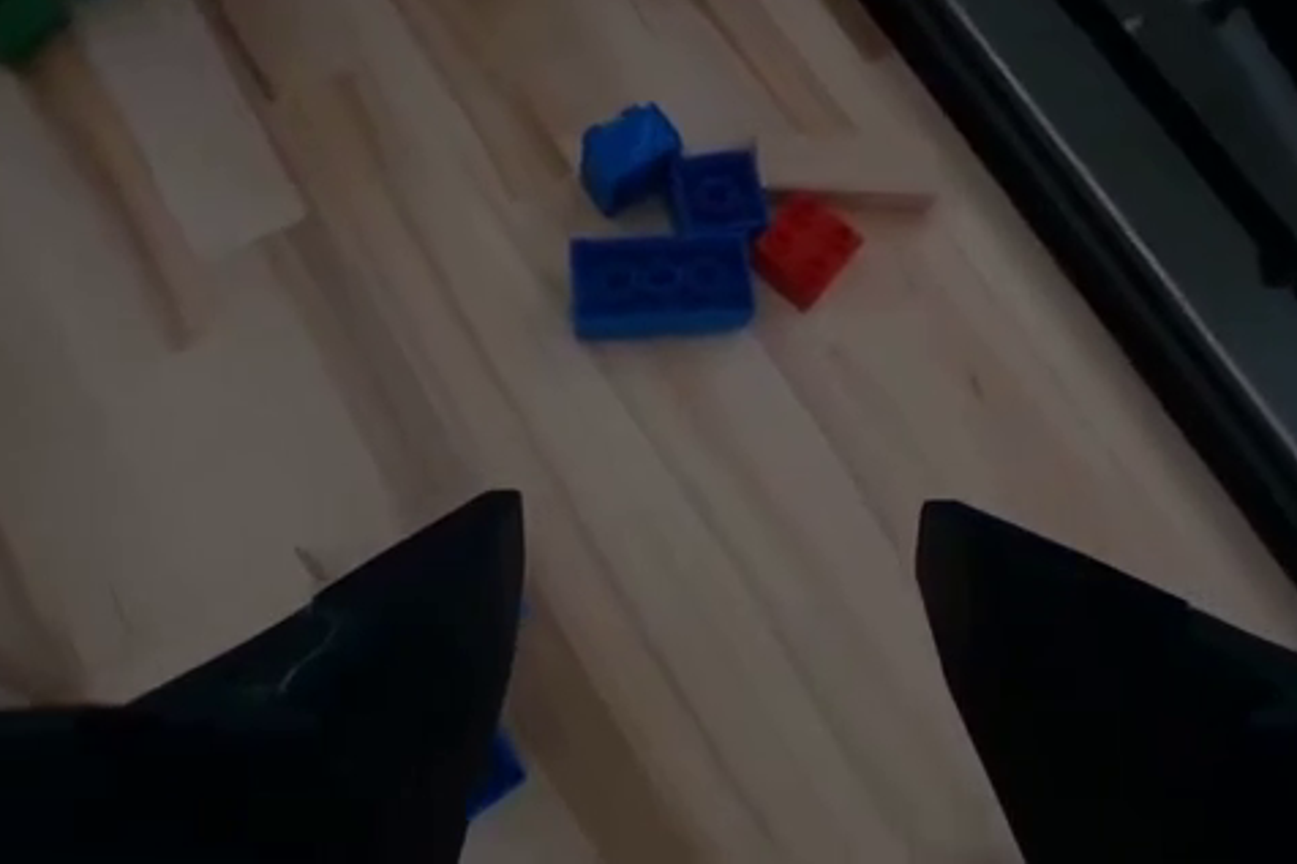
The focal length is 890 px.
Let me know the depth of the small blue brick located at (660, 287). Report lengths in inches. I'd estimate 12.4 in.
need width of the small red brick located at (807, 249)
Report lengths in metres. It measures about 0.036 m.
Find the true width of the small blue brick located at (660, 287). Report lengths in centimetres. It measures about 3.5 cm.
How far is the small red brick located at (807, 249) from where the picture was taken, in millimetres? Somewhere near 331 mm.
